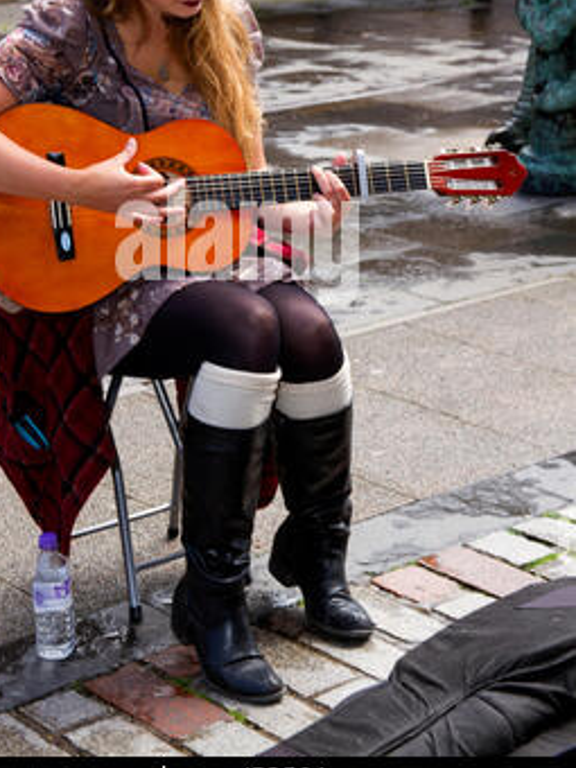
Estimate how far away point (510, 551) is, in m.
4.070
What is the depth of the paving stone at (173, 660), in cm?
360.0
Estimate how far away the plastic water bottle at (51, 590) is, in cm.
360.4
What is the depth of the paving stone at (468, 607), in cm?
378.5
